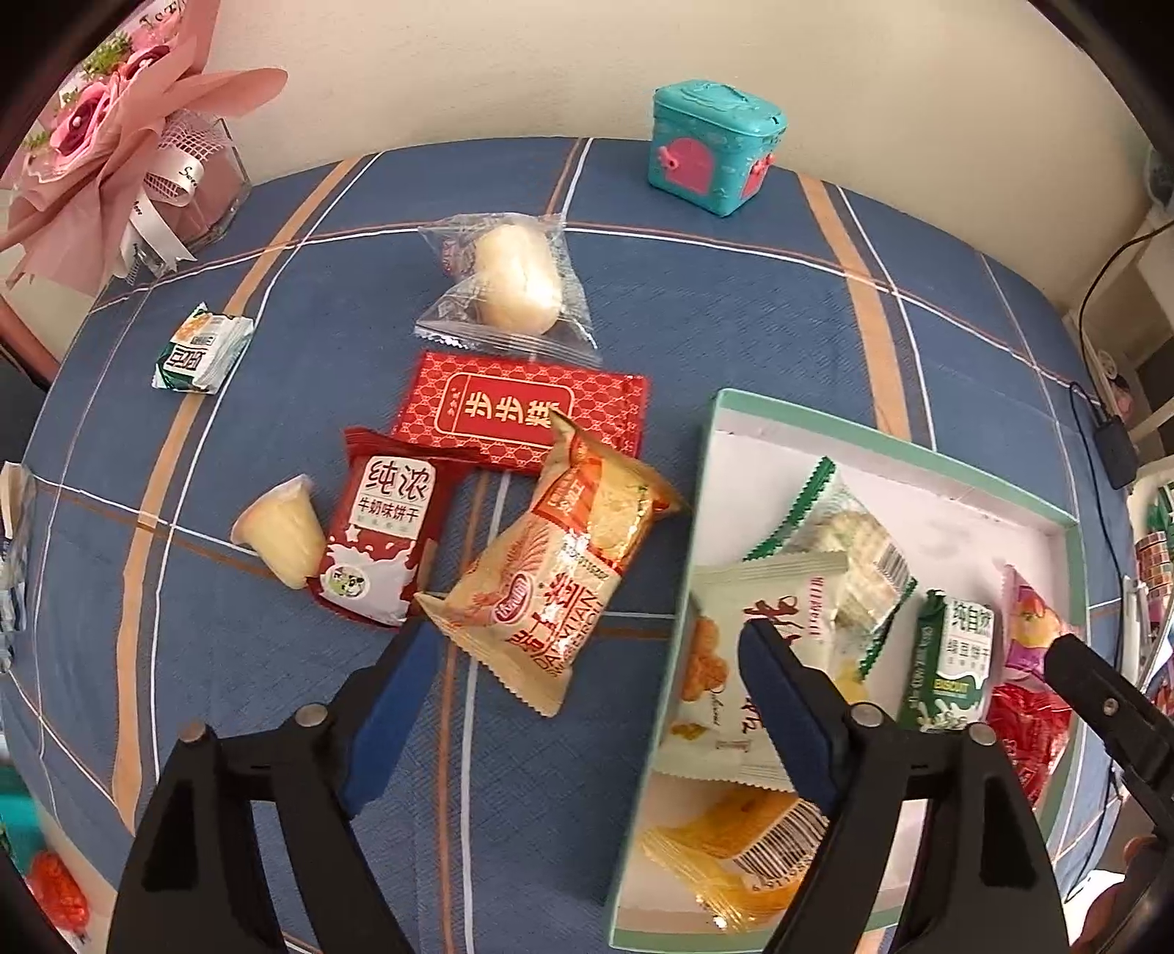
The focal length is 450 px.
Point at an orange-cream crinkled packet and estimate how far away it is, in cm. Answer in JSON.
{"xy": [523, 610], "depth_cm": 13.9}
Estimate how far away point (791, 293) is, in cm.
23.3
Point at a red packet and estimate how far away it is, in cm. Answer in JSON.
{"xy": [491, 405], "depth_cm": 19.5}
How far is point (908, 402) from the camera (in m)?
0.213
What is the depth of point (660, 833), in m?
0.122
